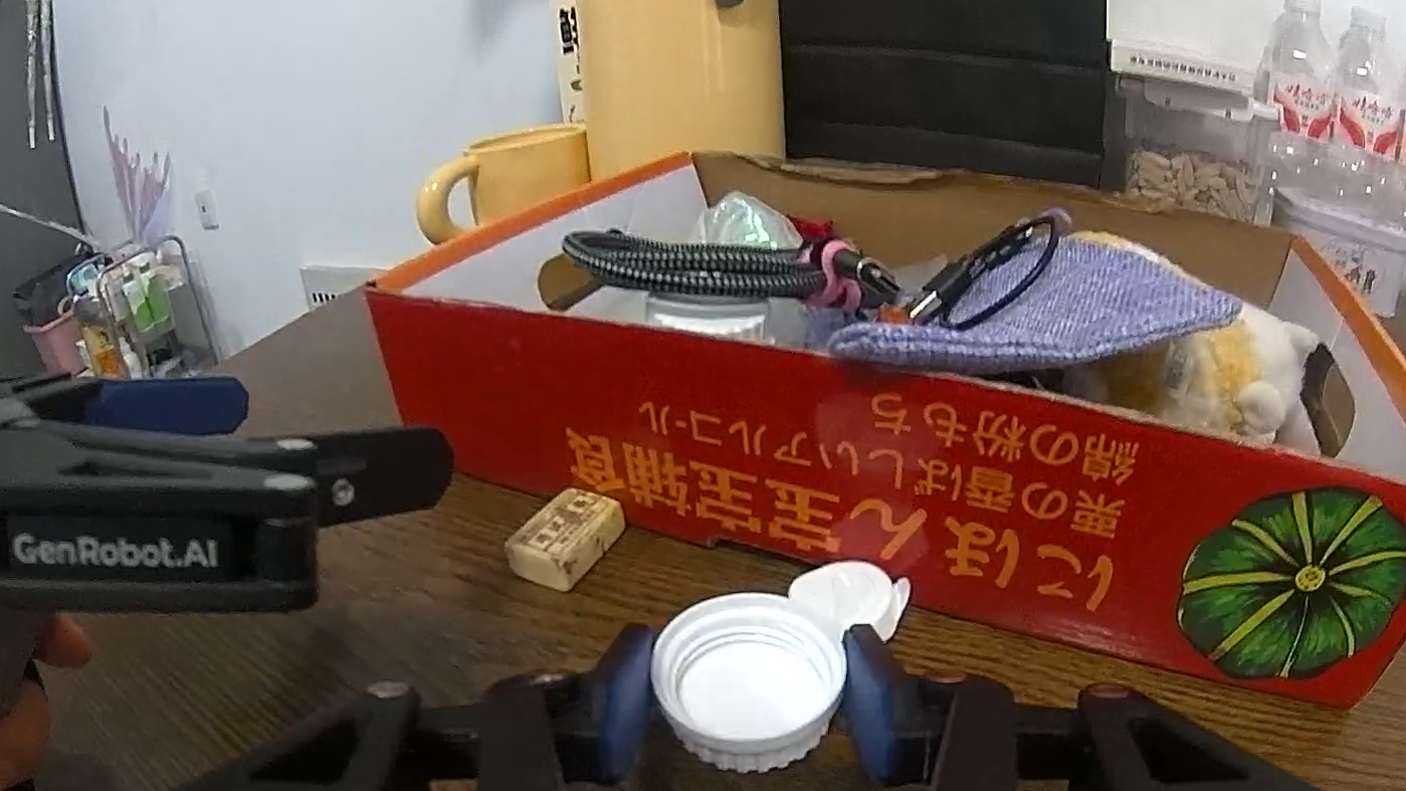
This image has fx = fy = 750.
[request] If a robot used the small tan block at (x=565, y=536)'s position as its estimate of where the plush toy at (x=1211, y=365) is, which way would that estimate be off in the image, left or right?
[reply] left
[request] If I nudge the white ribbed bottle cap at (x=746, y=681) closer to the plush toy at (x=1211, y=365), which way does it travel in the photo, right or left?
[reply] right
[request] Of the statements the small tan block at (x=565, y=536) is nearer or the white ribbed bottle cap at (x=746, y=681) is nearer, regarding closeness to the lens, which one is an error?
[reply] the small tan block is nearer
